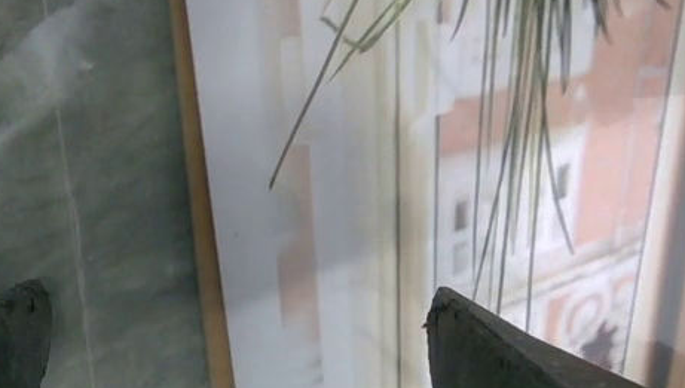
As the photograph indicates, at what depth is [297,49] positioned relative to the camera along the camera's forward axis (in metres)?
0.156

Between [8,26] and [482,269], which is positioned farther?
[482,269]

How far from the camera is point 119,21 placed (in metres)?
0.135

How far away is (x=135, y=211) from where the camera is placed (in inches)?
5.88

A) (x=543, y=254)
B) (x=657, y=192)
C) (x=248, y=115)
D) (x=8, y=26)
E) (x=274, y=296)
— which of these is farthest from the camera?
(x=657, y=192)

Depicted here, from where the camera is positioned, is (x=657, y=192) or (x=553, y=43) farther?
(x=657, y=192)

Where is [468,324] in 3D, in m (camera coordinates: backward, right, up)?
(-0.121, 0.023, -0.024)

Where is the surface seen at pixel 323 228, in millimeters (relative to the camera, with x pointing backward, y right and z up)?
(-177, -6, -9)

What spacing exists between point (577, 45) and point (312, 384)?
13.0 cm

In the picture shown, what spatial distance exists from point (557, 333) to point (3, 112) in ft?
0.670

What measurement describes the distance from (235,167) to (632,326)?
193 millimetres

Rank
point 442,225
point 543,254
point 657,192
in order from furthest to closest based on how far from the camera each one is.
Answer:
point 657,192
point 543,254
point 442,225

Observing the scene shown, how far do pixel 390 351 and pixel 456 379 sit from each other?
8.1 centimetres

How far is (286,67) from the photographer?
156 millimetres

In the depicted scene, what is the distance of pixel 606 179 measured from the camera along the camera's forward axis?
0.233 meters

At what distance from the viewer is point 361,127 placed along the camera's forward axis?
173mm

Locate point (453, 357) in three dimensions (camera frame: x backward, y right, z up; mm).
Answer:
(-128, 22, -32)

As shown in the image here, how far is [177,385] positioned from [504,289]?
114 mm

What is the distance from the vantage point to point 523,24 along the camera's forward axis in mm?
192

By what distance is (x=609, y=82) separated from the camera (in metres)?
0.218

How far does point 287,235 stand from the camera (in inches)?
6.76

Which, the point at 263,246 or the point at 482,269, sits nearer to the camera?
the point at 263,246

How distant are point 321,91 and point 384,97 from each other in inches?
0.76
